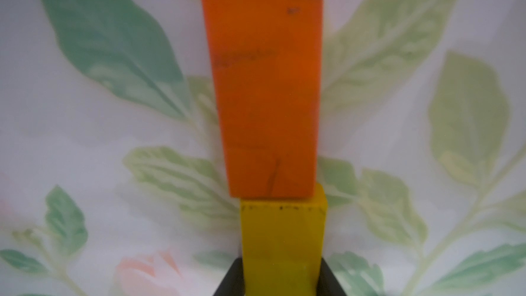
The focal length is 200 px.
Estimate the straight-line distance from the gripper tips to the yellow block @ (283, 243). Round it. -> 3 centimeters
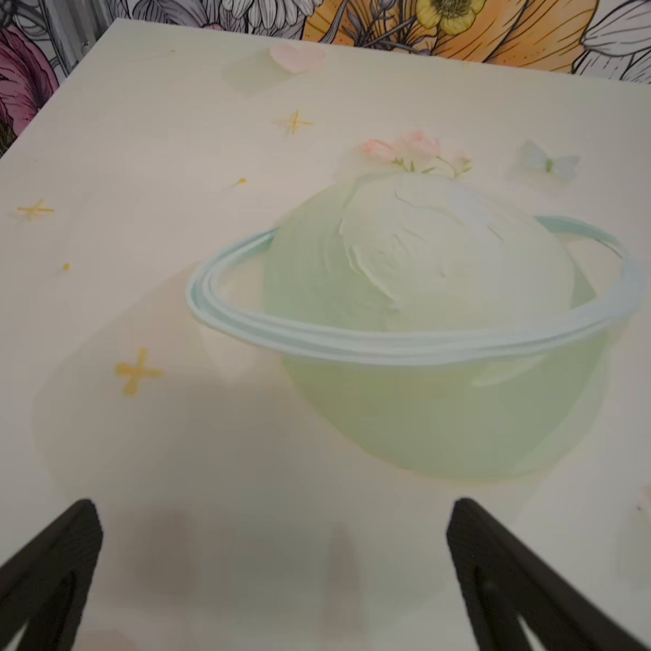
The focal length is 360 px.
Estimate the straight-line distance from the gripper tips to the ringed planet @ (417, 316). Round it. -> 15 centimeters
